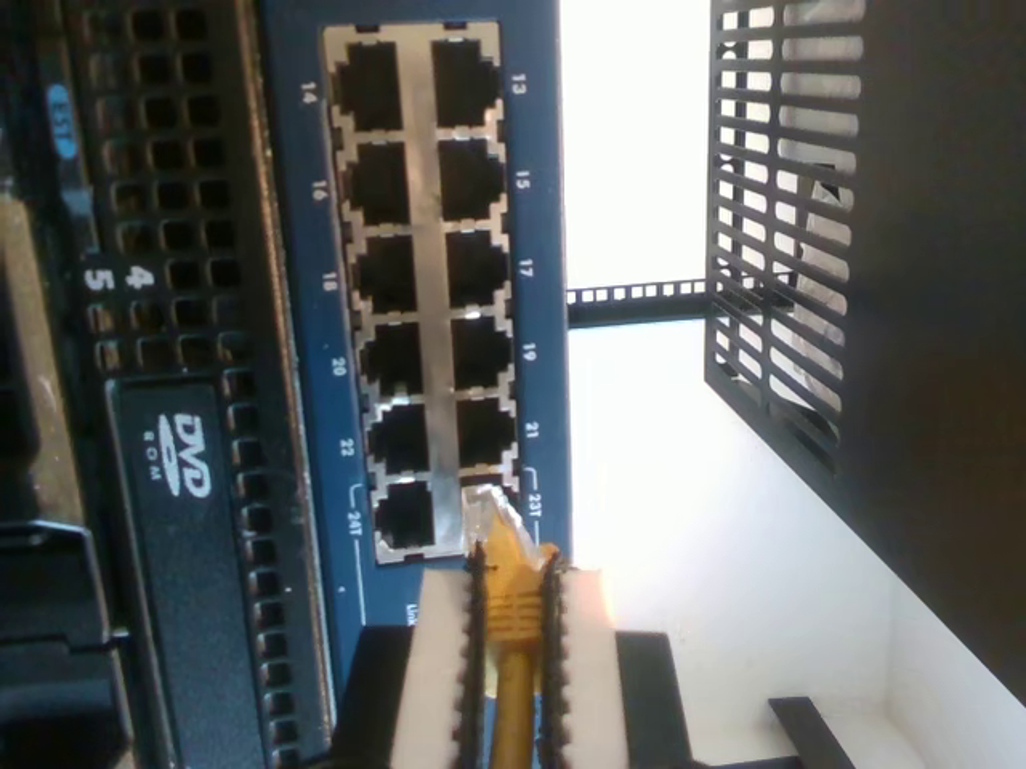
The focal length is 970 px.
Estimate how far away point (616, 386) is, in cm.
217.6
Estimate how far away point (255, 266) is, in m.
0.141
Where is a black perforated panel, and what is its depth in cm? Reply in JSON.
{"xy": [802, 241], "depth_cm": 44.8}
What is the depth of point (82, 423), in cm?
14.5
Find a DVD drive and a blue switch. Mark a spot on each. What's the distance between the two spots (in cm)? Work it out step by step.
DVD drive: at (194, 450), depth ~ 14.8 cm
Blue switch: at (306, 289), depth ~ 15.2 cm
Gap in the image plane ~ 2.9 cm
Depth gap = 15.2 - 14.8 = 0.4 cm
Total distance = sqrt(gap in the image plane**2 + depth gap**2) = sqrt(2.9**2 + 0.4**2) = 2.9 cm
